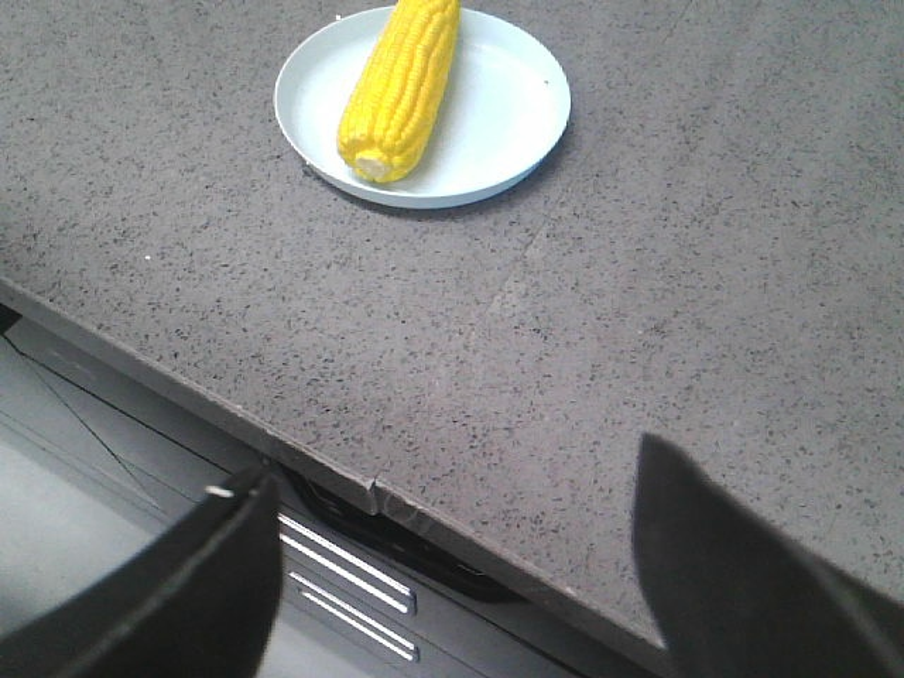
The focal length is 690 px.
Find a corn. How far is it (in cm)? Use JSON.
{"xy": [399, 84], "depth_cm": 39.6}
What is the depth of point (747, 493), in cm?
31.8
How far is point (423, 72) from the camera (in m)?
0.408
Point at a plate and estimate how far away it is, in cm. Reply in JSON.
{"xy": [502, 122], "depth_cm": 45.1}
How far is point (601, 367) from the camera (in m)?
0.352
